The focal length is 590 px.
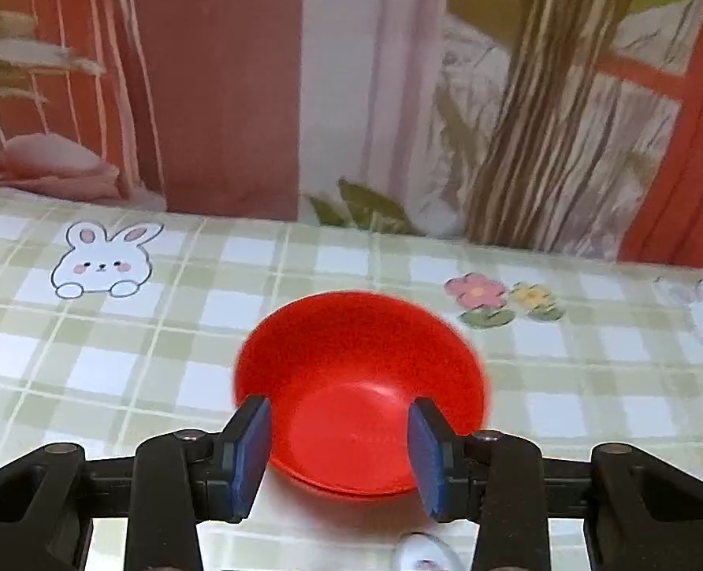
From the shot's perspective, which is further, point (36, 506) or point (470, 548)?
point (470, 548)

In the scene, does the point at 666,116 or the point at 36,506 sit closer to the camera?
the point at 36,506

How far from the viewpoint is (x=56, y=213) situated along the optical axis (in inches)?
15.63

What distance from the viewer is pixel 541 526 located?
7.0 cm

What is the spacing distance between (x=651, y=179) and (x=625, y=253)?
75mm

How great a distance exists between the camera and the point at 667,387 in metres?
0.320

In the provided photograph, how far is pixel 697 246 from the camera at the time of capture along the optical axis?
1.439 feet

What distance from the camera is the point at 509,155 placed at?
0.405 metres

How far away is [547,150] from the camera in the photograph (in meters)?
0.400

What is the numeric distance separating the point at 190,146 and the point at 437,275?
0.644 ft

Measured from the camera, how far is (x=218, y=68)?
35.4cm

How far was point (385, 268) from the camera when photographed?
15.10 inches

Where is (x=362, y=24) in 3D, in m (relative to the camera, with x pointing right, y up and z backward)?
(0.007, 0.160, -0.335)

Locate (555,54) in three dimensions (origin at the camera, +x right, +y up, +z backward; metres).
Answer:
(0.134, 0.150, -0.344)

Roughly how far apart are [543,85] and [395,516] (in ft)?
0.932

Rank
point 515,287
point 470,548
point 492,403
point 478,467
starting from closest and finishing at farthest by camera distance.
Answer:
point 478,467, point 470,548, point 492,403, point 515,287

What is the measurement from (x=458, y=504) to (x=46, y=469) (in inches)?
2.62

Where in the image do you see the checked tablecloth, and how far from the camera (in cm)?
[33,368], 29.3 cm
